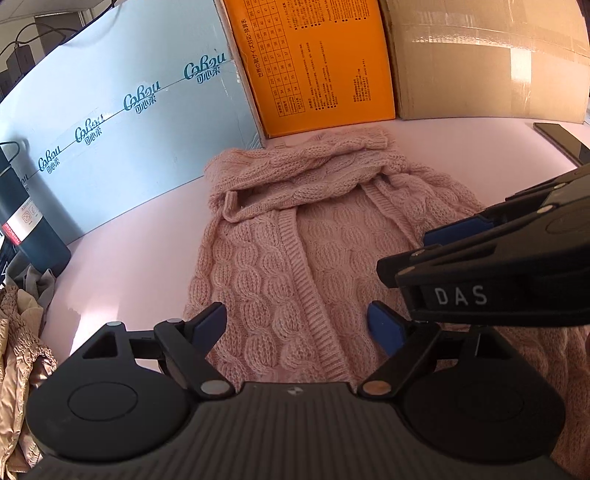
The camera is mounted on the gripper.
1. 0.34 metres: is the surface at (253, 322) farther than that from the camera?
no
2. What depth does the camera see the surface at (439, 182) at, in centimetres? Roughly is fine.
Somewhere near 20 centimetres.
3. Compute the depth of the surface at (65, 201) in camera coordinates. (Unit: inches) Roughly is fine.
12 inches, roughly.
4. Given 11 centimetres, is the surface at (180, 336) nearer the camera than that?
yes
